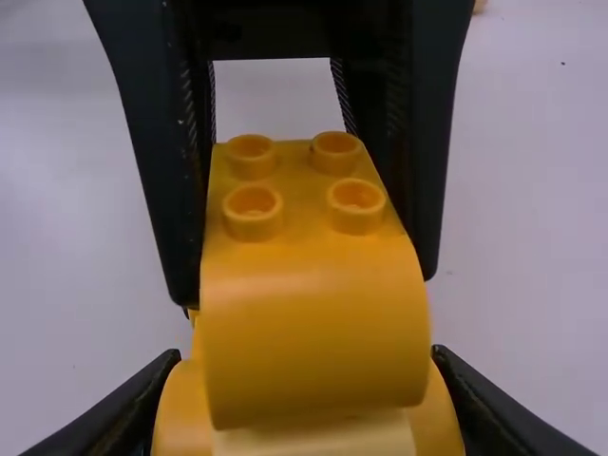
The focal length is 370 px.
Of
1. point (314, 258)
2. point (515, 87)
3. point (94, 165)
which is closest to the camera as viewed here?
point (314, 258)

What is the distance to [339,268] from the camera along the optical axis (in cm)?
5.8

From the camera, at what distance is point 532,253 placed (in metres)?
0.138

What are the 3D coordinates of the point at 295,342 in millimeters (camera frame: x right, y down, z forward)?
(-1, 16, 55)

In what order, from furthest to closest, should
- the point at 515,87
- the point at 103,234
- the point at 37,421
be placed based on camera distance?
the point at 515,87
the point at 103,234
the point at 37,421

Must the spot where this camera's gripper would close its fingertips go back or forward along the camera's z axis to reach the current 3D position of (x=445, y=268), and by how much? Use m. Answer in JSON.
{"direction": "forward", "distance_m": 0.038}

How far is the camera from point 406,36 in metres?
0.056

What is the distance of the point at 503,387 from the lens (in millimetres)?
103

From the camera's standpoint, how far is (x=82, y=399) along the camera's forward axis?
0.099 meters

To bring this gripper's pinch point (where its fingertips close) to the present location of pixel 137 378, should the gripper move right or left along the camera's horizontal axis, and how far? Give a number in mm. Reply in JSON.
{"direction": "left", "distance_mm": 35}

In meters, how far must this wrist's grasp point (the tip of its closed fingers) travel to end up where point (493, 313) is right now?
0.065

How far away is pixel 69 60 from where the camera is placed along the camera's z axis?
26.7 cm

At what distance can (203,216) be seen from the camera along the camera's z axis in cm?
6.1

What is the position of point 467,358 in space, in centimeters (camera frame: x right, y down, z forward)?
(4.8, 3.7, 10.9)

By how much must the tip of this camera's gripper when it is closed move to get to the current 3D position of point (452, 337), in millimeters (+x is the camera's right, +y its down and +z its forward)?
(44, -3, 19)

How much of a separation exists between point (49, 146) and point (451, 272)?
198 millimetres

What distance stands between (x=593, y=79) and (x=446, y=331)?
243 mm

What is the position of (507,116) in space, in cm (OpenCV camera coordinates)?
(11.6, -6.7, 21.3)

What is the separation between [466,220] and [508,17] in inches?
12.09

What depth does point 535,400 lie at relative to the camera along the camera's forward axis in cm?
10.0

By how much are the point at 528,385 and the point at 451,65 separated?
92 millimetres

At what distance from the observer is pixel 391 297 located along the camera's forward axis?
5.7cm

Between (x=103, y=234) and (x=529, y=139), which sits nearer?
(x=103, y=234)

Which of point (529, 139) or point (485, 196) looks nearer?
point (485, 196)

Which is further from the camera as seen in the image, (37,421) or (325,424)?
(37,421)

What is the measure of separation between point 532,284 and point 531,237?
0.025 m

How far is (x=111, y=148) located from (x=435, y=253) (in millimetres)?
177
